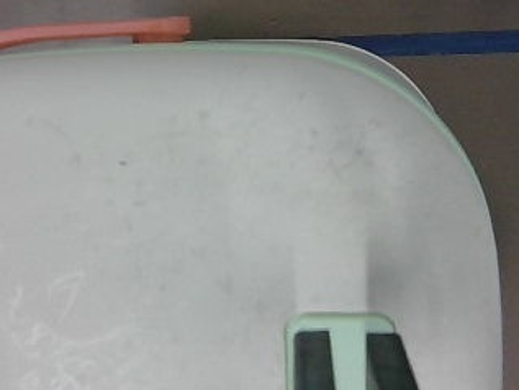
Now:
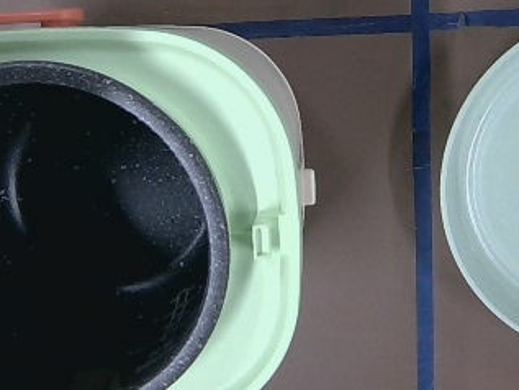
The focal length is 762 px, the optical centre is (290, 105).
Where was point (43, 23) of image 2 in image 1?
[136, 37]
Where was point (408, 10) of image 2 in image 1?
out of view
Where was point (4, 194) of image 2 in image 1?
moved
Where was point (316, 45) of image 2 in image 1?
[463, 65]
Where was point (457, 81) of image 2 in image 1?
out of view
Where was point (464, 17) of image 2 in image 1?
out of view
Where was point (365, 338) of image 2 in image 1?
out of view
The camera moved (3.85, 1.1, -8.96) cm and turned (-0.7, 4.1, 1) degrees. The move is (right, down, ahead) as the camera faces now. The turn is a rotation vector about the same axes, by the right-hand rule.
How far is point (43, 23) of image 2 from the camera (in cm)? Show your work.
Same point in image 1: (136, 37)
Lens distortion: small
Without the rotation = (136, 37) rotated by (0.7, -4.1, -1) degrees = (77, 30)
Disparity in x = 77 - 43 = 34 px
Pixels from centre = 77 - 290 = -213 px
Depth = (focal length * move right - pixels from centre * move ahead) / disparity = (762 * 3.85 - (-213) * (-8.96)) / 34 = (2933.7 - 1908.48) / 34 = 1025.22 / 34 = 30.2 cm
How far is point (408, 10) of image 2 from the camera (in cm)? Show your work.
Same point in image 1: out of view, so can't triangulate
Depth by eye ~ 43.9 cm
